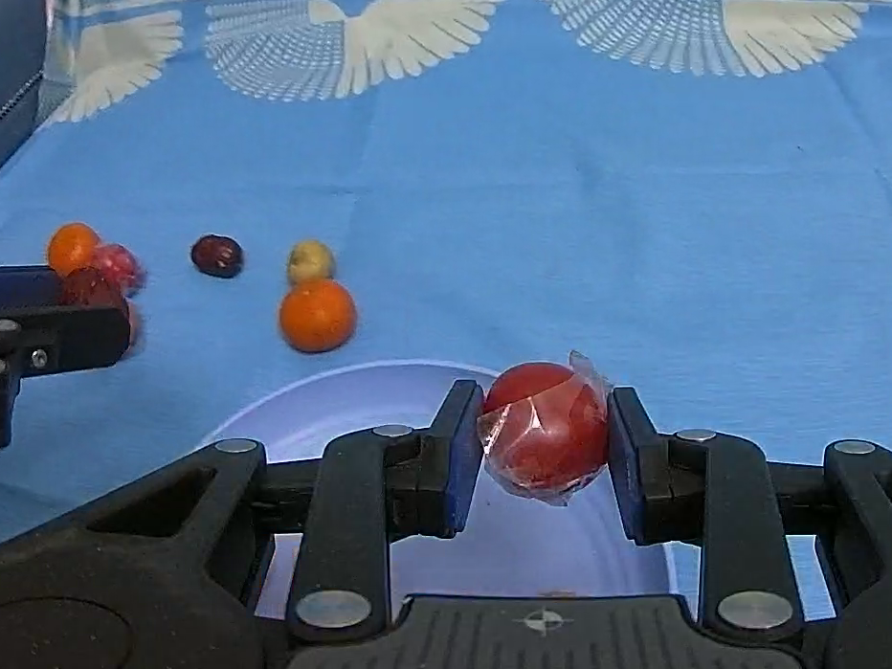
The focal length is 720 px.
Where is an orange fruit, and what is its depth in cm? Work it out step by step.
Position in the image: (315, 316)
Endpoints: (301, 284), (333, 348)
Size in the image = sqrt((333 - 301)^2 + (348 - 284)^2) = 72 px
Real size ≈ 3.4 cm
Distance from the camera = focal length * real size / size in the image = 720 * 3.4 / 72 = 34.0 cm
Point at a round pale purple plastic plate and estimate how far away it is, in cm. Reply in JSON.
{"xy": [517, 548], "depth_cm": 24.4}
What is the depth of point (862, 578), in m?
0.067
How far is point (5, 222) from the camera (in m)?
0.414
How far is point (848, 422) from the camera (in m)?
0.276
